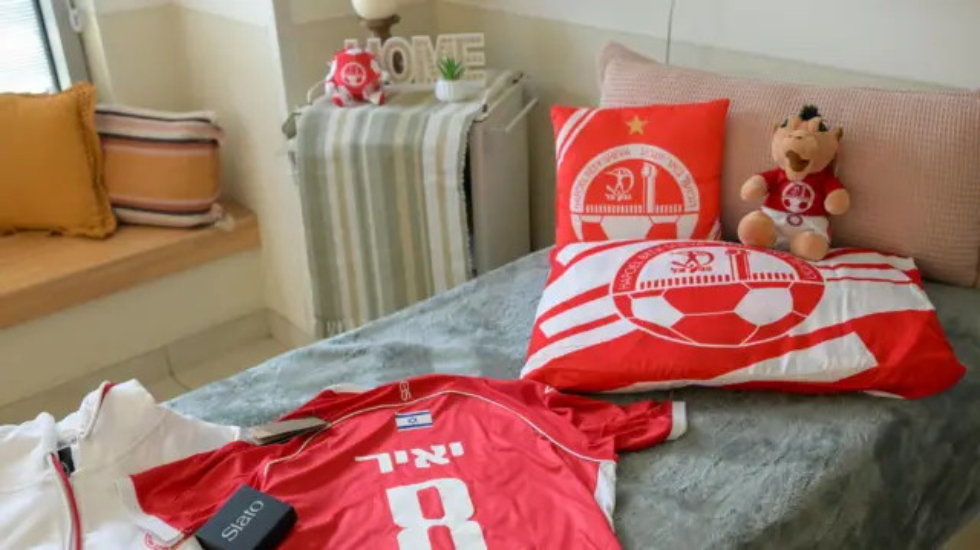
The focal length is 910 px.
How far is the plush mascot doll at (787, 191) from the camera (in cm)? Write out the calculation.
Edges: (808, 104), (808, 259)
Physical size ≈ 28.0 cm
Size in pixels = 259 - 104 = 155 px
Distance from the camera = focal length × physical size / size in pixels = 910 × 28.0 / 155 = 164.4 cm
